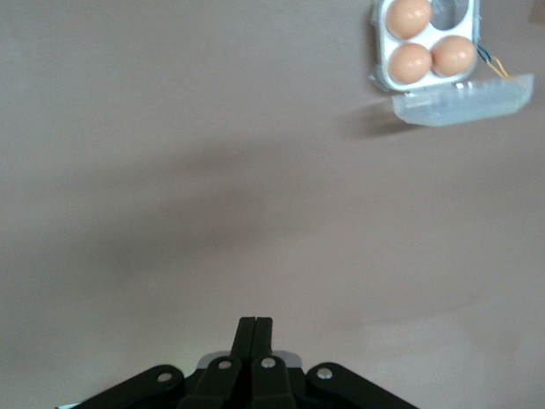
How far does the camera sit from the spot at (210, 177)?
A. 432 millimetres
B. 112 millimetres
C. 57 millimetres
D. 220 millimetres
A. 432 millimetres
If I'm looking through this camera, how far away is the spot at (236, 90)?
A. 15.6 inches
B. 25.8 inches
A. 15.6 inches
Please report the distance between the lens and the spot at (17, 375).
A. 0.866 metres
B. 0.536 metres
B. 0.536 metres
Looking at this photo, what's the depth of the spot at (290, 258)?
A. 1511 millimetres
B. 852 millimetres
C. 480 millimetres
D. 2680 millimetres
C. 480 millimetres
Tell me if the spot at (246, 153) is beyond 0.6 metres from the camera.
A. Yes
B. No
B. No
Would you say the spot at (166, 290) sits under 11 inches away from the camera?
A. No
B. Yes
A. No
